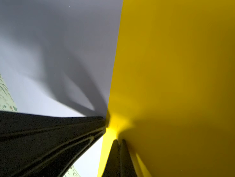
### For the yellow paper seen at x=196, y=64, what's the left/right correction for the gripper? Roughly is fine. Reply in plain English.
Probably 4 cm to the right.

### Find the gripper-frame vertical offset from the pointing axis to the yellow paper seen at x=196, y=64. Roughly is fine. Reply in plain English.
Approximately 7 cm up.

